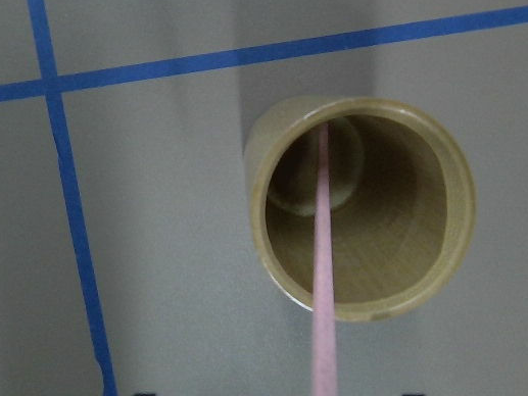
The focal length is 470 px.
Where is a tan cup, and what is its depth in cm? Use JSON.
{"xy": [401, 182], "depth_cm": 22.5}
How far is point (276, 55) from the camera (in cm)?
28.5
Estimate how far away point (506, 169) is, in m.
0.29
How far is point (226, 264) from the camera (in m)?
0.30
